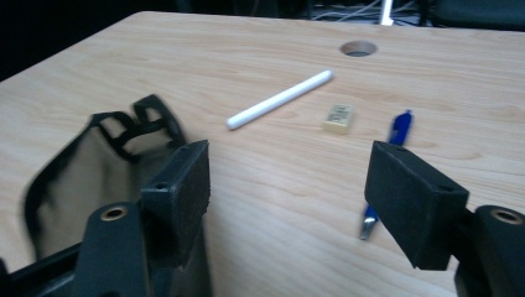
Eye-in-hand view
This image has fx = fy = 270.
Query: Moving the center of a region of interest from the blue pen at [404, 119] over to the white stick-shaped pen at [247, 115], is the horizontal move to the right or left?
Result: left
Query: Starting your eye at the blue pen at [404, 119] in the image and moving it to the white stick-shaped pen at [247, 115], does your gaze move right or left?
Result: left
